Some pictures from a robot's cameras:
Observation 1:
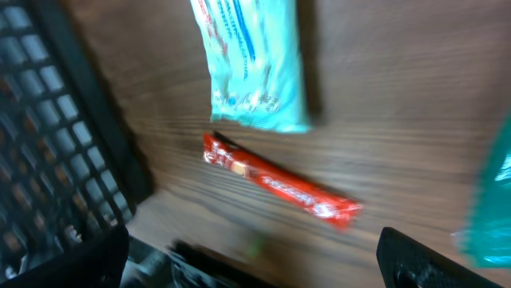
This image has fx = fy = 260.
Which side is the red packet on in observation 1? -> right
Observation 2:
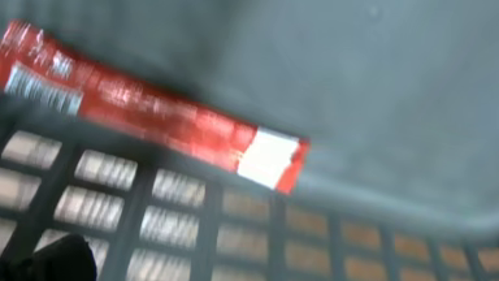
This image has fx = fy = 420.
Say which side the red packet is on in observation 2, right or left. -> left
